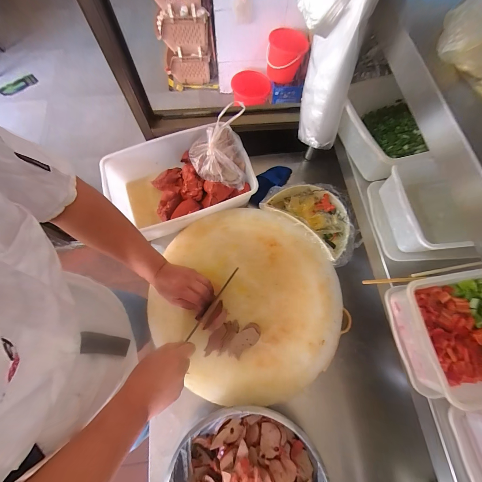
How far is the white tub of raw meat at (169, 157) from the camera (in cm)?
68.0
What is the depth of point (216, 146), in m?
0.577
